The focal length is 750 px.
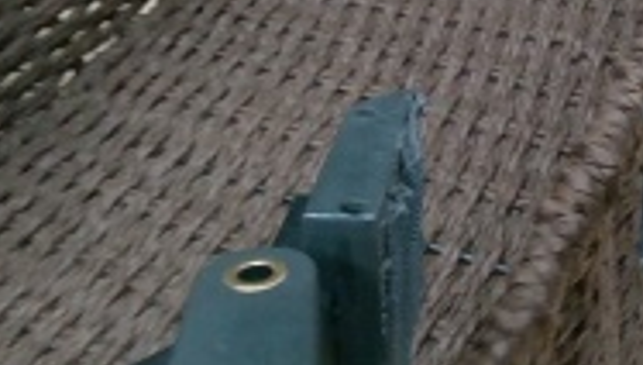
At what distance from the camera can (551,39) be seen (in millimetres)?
269

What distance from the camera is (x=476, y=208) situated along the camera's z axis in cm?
23.7

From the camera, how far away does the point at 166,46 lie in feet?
1.068

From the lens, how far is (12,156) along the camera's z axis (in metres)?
0.303

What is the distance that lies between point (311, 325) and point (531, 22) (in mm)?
239

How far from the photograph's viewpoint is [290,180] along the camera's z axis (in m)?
0.265

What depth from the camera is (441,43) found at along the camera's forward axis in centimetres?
28.5

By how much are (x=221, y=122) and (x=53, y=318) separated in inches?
3.34

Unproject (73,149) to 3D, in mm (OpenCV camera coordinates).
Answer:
(-89, -13, 301)

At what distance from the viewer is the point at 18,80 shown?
30.5 cm

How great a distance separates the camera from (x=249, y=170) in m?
0.274

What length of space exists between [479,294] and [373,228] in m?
0.154

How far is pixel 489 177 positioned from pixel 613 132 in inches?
5.98

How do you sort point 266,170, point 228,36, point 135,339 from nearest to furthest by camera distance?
point 135,339 → point 266,170 → point 228,36

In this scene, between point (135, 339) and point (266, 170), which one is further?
point (266, 170)

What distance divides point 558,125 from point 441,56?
57 mm

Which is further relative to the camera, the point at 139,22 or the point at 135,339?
the point at 139,22

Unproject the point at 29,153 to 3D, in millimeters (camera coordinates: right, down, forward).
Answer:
(-105, -12, 302)

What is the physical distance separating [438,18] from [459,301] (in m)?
0.123

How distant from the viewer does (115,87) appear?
318 millimetres

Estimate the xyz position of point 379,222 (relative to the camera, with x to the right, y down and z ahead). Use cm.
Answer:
(0.6, 0.4, 7.4)

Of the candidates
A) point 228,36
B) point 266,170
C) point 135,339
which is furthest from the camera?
point 228,36

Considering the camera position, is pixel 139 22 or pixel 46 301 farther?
pixel 139 22
